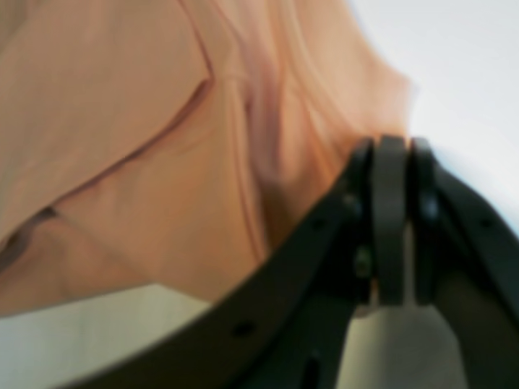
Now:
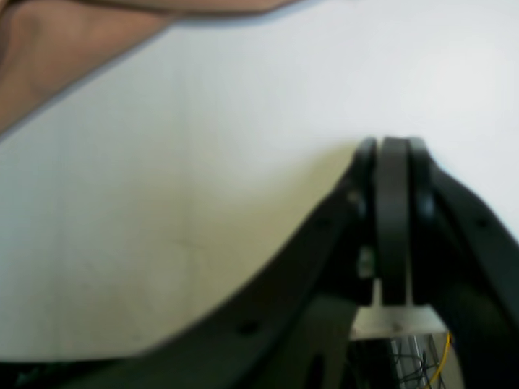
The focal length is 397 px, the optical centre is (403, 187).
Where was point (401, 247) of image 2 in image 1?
on the gripper
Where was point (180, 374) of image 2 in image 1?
on the gripper
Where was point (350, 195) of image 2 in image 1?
on the gripper
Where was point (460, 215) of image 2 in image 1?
on the gripper
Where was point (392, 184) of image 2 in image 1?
on the gripper
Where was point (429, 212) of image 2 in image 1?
on the gripper
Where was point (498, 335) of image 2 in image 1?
on the gripper
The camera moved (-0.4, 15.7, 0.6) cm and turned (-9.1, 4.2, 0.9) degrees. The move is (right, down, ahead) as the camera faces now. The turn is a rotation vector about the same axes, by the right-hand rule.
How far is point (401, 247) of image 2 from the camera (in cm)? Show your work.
In image 1: it moves with the camera, so can't triangulate
Depth ≈ 9.2 cm
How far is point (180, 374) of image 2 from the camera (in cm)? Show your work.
In image 1: it moves with the camera, so can't triangulate
Depth ≈ 5.0 cm
